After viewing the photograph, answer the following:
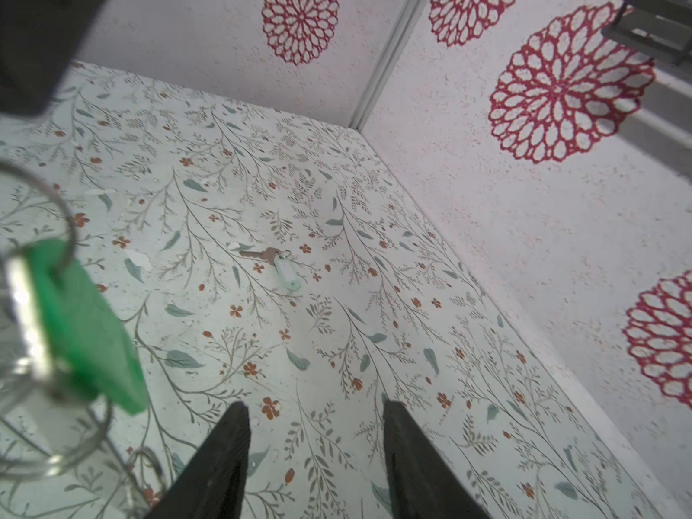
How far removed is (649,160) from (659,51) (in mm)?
138

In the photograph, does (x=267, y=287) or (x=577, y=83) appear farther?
(x=577, y=83)

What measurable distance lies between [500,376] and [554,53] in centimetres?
47.8

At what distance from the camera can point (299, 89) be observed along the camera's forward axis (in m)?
0.699

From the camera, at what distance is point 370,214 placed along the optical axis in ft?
1.752

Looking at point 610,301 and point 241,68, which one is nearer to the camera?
point 610,301

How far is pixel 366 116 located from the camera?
0.815 meters

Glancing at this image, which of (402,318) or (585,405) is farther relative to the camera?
(585,405)

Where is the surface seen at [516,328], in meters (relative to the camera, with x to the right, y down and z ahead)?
(0.281, 0.108, 0.520)

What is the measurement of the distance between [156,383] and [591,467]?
19.57 inches

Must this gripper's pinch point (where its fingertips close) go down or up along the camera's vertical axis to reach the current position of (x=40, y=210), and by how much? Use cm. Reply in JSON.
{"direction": "up", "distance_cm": 9.2}

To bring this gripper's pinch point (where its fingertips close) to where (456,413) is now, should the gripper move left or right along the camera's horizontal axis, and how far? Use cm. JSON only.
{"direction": "right", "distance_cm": 13.1}

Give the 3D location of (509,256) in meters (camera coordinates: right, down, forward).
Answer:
(0.291, -0.006, 0.557)

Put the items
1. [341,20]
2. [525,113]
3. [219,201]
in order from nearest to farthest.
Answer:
[219,201]
[525,113]
[341,20]

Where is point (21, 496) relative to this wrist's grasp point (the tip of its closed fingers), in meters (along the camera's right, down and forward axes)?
(-0.175, 0.079, 0.056)

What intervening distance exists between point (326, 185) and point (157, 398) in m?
0.404

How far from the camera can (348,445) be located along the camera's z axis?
0.261 m

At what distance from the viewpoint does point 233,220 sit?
0.362 m

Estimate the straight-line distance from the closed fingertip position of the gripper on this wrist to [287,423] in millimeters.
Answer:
177

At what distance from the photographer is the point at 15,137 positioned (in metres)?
0.283

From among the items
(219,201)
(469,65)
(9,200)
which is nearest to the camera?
(9,200)

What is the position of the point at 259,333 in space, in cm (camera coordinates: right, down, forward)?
(-8.7, 6.9, 28.4)

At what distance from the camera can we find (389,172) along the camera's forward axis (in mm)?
701

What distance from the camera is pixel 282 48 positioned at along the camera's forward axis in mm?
619

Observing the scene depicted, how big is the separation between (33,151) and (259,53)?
47.0cm

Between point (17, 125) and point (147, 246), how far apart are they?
220 millimetres

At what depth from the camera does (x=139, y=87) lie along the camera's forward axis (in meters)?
0.451
